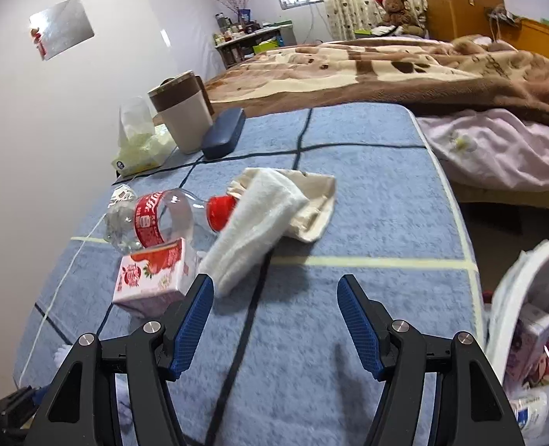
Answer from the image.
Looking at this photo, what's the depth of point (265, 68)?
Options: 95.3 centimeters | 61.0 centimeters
95.3 centimeters
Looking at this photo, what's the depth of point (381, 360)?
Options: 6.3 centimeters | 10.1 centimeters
6.3 centimeters
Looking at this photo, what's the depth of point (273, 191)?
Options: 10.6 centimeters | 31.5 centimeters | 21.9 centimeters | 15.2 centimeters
15.2 centimeters
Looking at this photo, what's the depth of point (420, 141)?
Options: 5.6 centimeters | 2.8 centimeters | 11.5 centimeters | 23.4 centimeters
23.4 centimeters
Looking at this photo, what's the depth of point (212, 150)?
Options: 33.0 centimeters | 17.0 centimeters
33.0 centimeters
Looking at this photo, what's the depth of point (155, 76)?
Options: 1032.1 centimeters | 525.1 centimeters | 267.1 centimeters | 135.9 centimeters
135.9 centimeters
